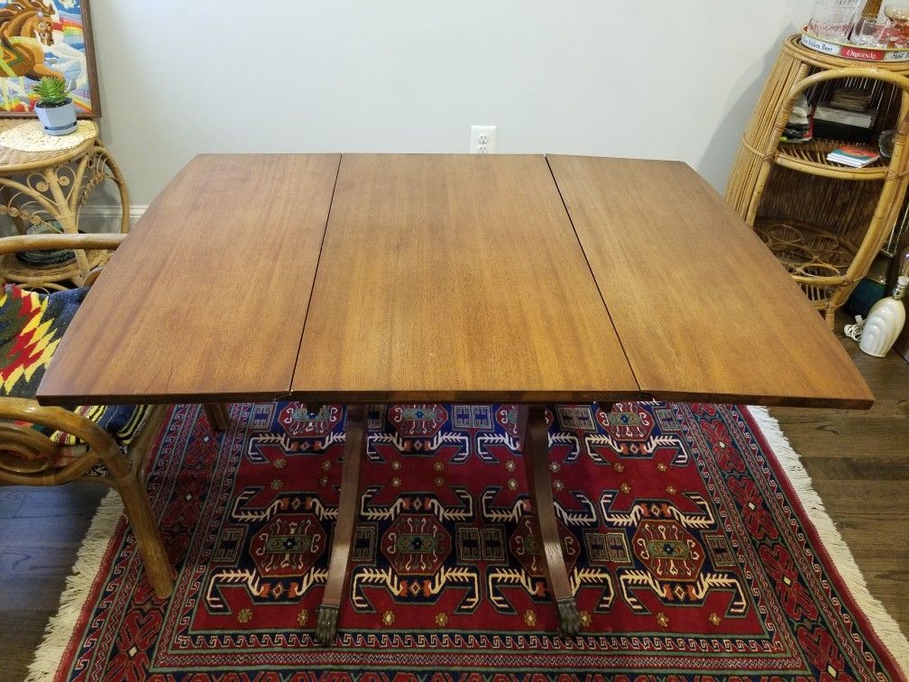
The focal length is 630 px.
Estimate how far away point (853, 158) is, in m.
2.082
